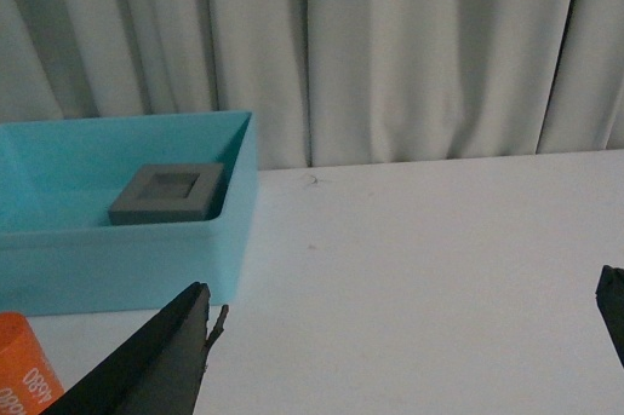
Suppose the square-recess cube near (182,191) is pushed on its right side, camera view. Does it slide toward the orange cylinder near (4,367)?

Yes

Sorting by position in the frame with the lowest in the image listed first, which of the orange cylinder near (4,367) or the square-recess cube near (182,191) comes first?

The orange cylinder

With depth measured from the camera, does `depth(the square-recess cube near (182,191)) < depth(the orange cylinder near (4,367))` hold?

No

Filling the blank in 'the orange cylinder near (4,367) is to the ___ of the square-recess cube near (182,191)', which word makes it true, right or left?

Left

If the image is covered over from the top downward, is the orange cylinder near (4,367) hidden before the square-recess cube near (182,191)?

No

